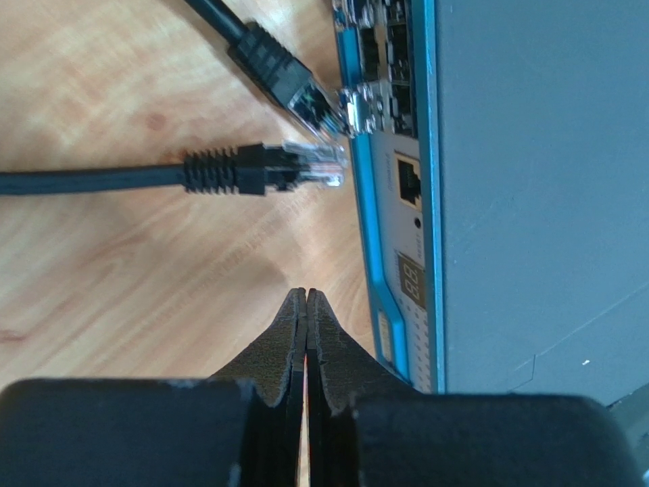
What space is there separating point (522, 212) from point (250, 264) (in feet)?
0.292

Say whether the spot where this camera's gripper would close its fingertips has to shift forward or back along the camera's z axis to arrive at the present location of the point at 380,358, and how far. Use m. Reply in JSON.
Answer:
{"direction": "forward", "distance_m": 0.039}

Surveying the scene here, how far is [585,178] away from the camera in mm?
140

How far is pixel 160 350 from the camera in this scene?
5.88 inches

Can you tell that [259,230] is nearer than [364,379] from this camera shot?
No

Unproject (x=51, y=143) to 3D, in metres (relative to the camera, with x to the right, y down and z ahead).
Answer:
(-0.073, -0.027, 0.113)

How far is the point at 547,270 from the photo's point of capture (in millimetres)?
149

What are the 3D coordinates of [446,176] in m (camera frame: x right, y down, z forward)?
(0.032, -0.018, 0.117)

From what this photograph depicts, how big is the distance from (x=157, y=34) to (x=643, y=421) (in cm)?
39.6

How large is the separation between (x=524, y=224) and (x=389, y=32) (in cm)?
7.0

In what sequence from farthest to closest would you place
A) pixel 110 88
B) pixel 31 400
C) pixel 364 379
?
pixel 110 88 > pixel 364 379 > pixel 31 400

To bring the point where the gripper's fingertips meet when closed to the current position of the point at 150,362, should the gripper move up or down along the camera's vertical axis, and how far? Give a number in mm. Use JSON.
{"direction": "down", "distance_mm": 21}

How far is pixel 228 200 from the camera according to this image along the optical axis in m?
0.140

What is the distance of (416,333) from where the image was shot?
0.158 m

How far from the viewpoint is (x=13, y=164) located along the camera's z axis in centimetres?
11.1

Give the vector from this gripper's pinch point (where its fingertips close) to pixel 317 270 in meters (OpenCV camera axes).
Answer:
(0.003, -0.010, 0.015)

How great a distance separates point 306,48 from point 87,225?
0.273ft

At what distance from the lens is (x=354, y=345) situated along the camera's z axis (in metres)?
0.098

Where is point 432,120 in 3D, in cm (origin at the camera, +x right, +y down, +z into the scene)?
(2.6, -3.0, 10.9)

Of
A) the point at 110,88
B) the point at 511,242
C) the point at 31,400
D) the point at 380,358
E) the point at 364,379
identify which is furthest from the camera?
the point at 380,358

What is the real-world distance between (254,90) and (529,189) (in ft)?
0.284

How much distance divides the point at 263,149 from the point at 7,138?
6.6 centimetres

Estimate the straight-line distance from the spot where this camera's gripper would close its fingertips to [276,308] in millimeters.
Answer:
19

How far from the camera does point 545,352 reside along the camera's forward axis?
16.8 centimetres

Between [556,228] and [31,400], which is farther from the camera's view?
[556,228]

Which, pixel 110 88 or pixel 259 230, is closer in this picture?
pixel 110 88

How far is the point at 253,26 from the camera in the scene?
117 millimetres
